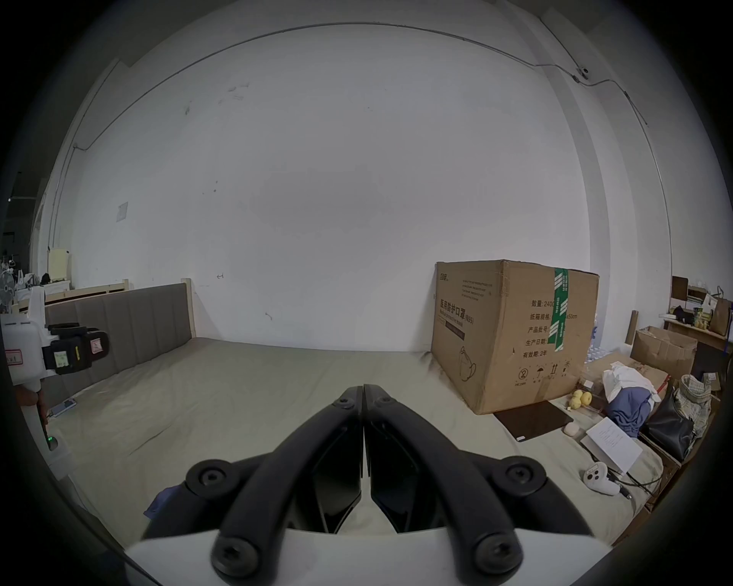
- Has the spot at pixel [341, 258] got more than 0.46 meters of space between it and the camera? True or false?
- True.
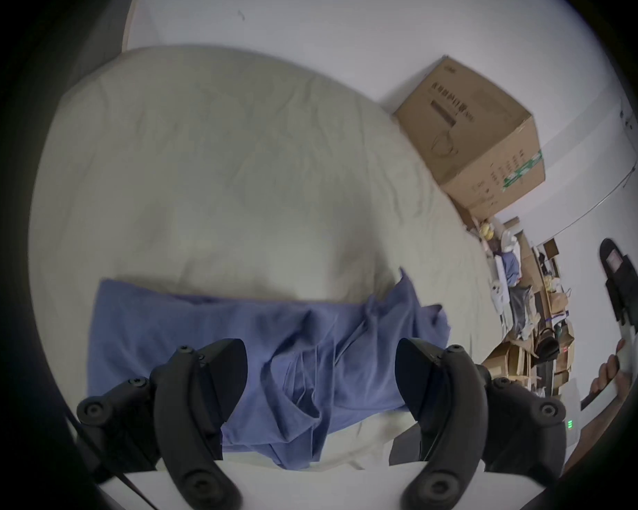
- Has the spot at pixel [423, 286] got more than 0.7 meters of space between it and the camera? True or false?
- False.
